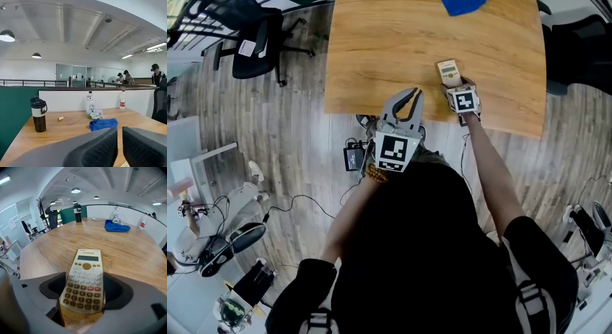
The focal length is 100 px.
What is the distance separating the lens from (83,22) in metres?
3.750

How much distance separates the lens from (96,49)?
5.790m

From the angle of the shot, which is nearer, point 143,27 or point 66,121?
point 66,121

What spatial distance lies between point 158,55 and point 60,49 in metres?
5.665

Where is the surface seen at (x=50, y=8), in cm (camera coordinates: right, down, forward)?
(-133.7, -258.9, 300.8)

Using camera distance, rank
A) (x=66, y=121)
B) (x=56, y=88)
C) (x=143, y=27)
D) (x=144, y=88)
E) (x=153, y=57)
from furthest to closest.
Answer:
1. (x=153, y=57)
2. (x=143, y=27)
3. (x=144, y=88)
4. (x=56, y=88)
5. (x=66, y=121)

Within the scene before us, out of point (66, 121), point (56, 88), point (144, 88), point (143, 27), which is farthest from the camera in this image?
point (143, 27)

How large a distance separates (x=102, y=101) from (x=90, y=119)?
33.2 centimetres

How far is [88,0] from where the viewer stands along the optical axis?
106.5 cm

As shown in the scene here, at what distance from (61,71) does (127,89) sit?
202.18 inches

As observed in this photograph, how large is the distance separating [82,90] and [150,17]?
67.74 inches

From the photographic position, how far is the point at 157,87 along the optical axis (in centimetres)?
116.6

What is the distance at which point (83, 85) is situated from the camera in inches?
228.64

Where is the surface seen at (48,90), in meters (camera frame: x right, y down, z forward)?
(-0.341, 0.069, 0.962)

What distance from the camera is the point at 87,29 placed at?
13.912ft

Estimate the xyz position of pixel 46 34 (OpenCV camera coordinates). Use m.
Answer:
(-2.010, -2.484, 4.845)

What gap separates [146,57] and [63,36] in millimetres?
4755

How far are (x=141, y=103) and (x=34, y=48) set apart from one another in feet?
19.907

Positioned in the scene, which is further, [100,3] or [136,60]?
[136,60]

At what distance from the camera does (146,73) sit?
175.84 inches

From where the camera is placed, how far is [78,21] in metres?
3.764

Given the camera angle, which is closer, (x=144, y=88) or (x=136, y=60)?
(x=144, y=88)

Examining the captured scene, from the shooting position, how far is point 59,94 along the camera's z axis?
976 millimetres
